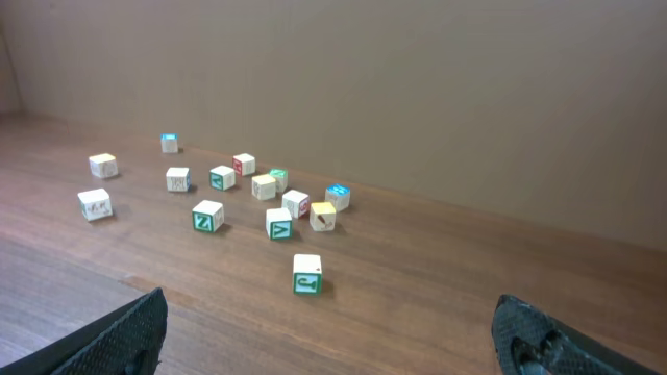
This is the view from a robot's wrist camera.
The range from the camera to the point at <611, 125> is 0.49 metres.
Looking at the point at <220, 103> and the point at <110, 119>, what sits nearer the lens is the point at <220, 103>.
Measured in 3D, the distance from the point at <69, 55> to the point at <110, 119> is 0.16 metres.
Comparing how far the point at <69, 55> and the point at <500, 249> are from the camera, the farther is the point at <69, 55>.
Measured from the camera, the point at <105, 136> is 0.74 metres away.
